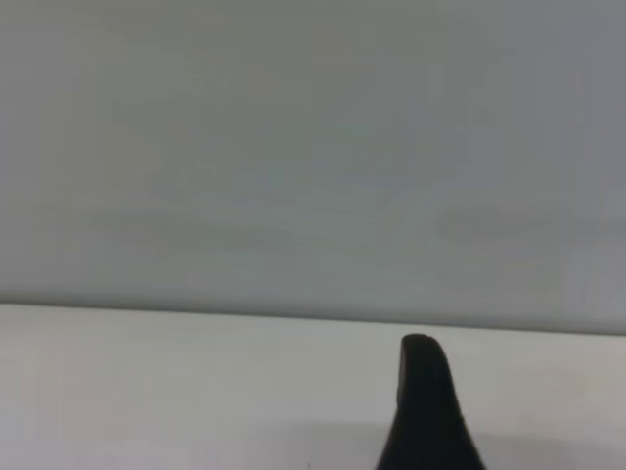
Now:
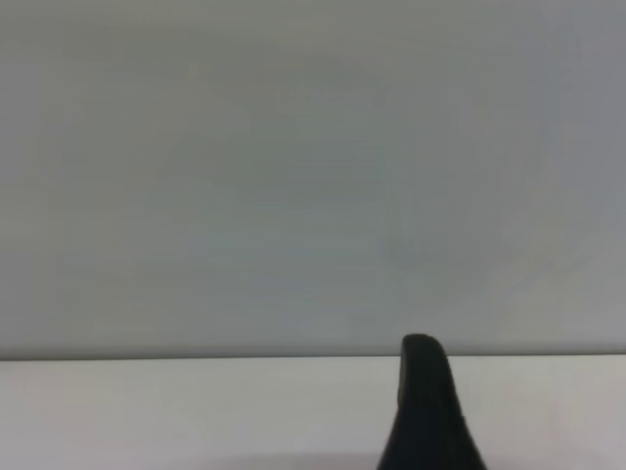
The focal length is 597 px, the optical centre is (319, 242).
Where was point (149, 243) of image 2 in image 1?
[234, 189]
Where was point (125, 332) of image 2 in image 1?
[206, 283]
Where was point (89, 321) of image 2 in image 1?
[170, 270]
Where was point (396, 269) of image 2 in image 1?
[499, 230]
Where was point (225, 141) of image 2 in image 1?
[321, 77]
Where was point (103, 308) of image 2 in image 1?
[184, 257]
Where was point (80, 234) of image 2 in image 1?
[165, 177]
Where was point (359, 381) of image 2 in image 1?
[448, 350]
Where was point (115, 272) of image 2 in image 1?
[199, 219]
